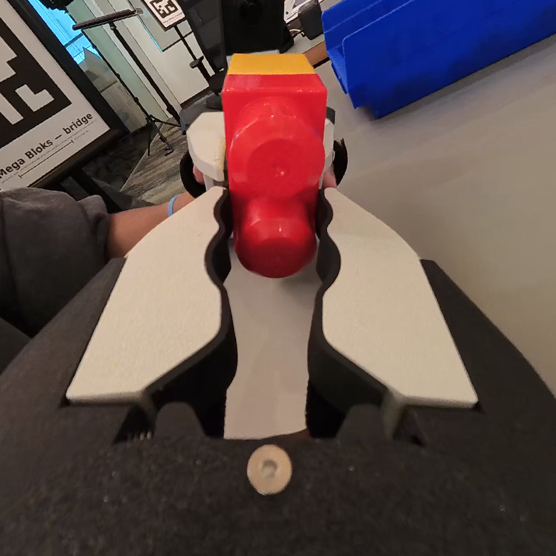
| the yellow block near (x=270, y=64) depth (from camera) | 11 cm. |
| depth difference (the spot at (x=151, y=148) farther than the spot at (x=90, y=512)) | 395 cm. |
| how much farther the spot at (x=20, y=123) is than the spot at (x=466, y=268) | 31 cm. |
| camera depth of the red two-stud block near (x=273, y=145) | 10 cm. |
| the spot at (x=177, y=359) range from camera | 7 cm. |
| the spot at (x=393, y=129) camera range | 37 cm. |
